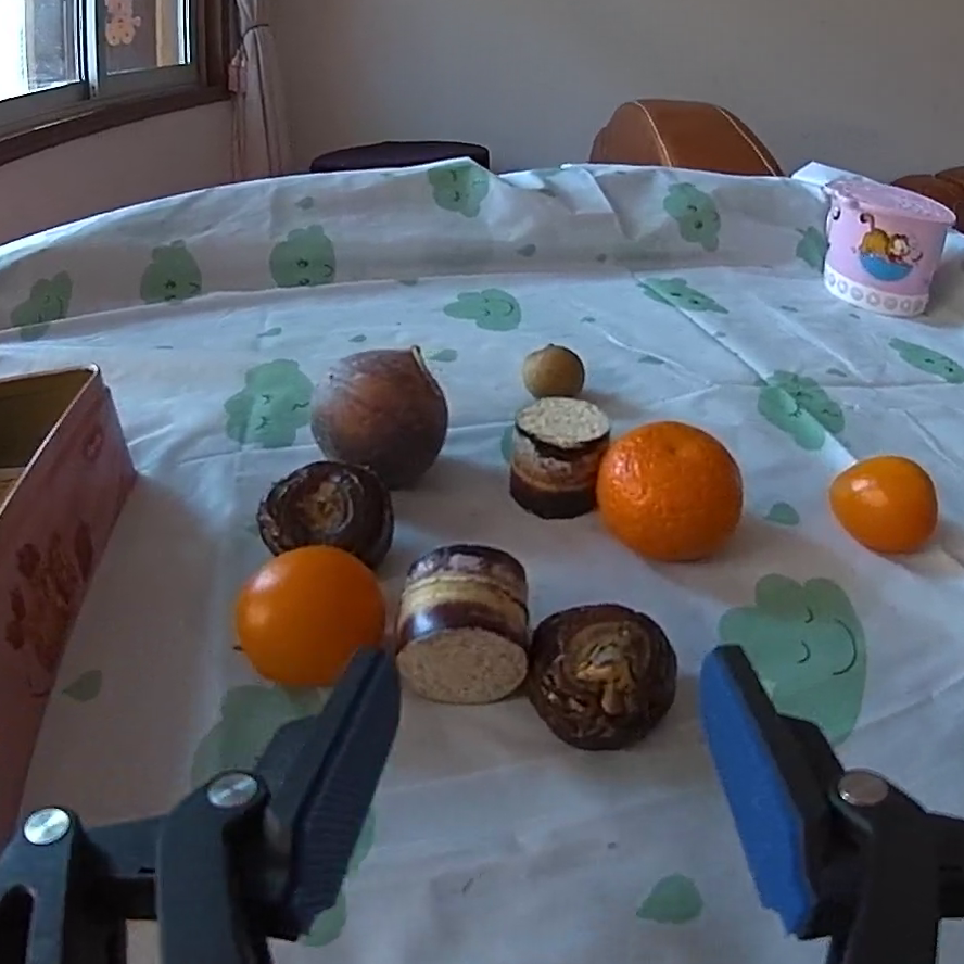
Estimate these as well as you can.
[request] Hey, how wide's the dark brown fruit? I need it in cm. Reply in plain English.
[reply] 3.5 centimetres or so.
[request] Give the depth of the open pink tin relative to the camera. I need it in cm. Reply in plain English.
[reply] Maybe 14.0 centimetres.
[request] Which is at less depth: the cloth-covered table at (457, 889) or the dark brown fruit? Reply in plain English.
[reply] The cloth-covered table is nearer.
